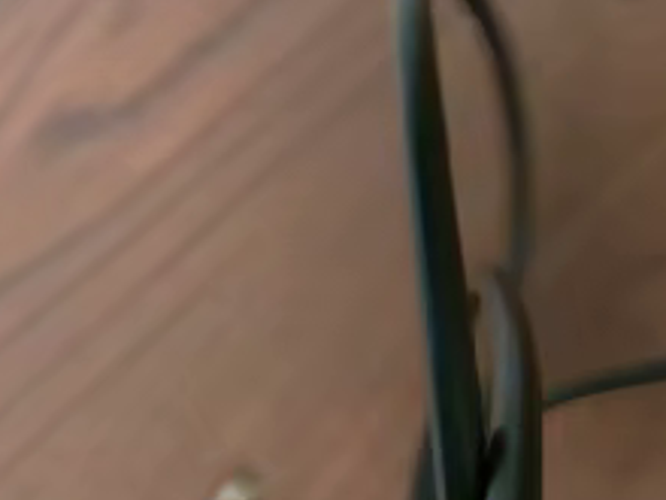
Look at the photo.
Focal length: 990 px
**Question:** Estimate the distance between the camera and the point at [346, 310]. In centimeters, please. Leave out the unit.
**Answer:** 26.3

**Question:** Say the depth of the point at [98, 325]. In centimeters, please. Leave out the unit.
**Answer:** 30.3

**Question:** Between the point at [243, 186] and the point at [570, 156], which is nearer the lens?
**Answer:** point at [570, 156]

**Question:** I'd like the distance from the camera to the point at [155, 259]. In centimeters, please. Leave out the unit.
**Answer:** 30.1

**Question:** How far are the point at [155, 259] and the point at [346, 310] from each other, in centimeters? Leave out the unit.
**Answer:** 6.9

